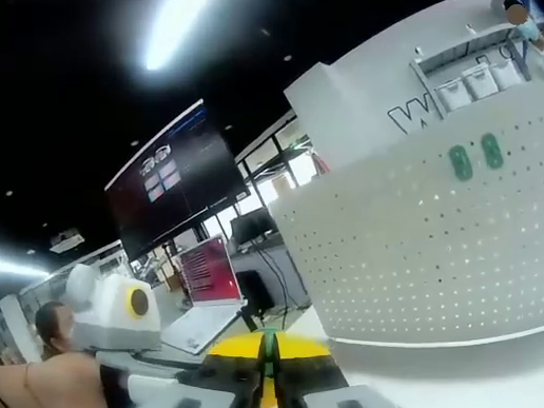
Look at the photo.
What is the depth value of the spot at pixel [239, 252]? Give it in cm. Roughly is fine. 302 centimeters
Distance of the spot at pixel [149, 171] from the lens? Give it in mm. 702 millimeters
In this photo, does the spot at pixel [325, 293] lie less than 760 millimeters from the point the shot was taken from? Yes
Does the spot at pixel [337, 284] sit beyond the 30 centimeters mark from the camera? Yes
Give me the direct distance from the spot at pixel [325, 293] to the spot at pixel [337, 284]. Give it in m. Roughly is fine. 0.05 meters
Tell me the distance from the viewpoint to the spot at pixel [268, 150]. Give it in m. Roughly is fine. 4.62 meters
